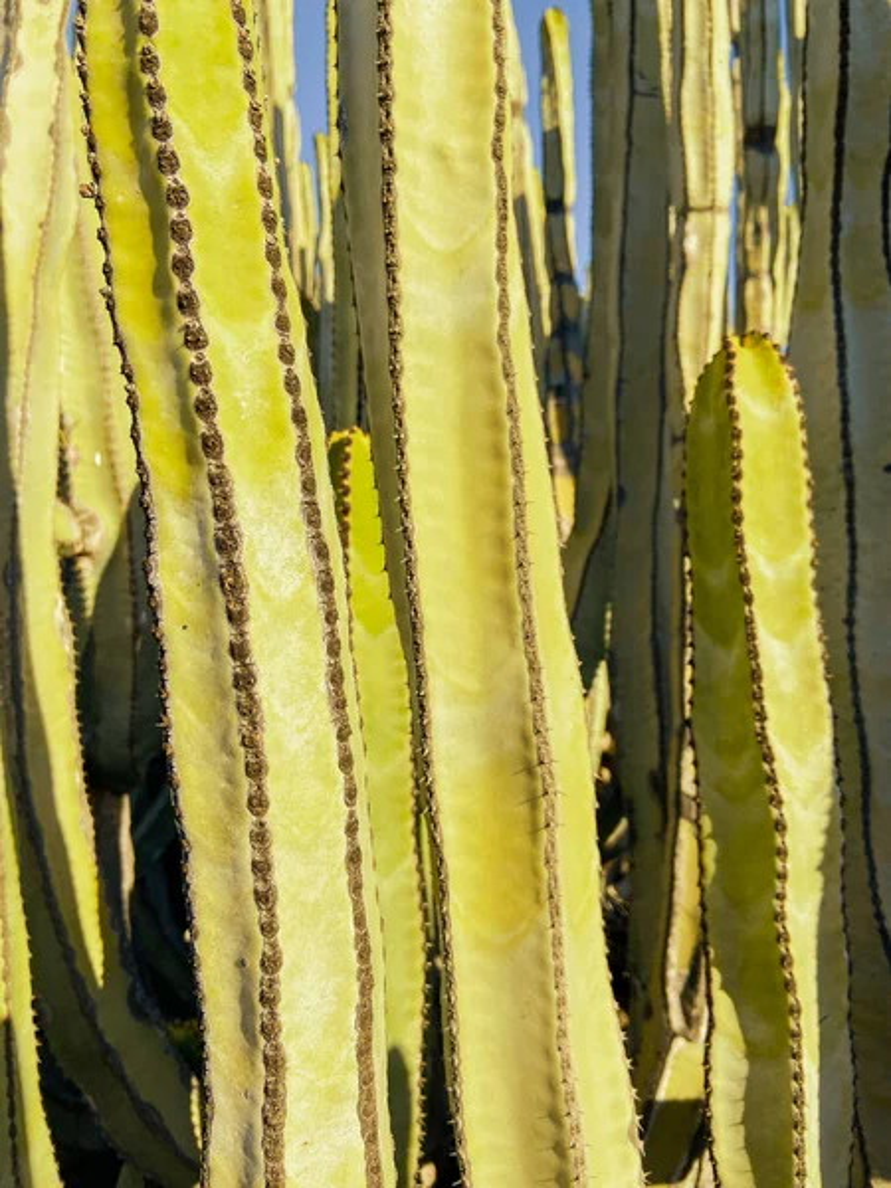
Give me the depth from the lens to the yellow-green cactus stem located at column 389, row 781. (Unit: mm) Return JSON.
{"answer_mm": 1118}

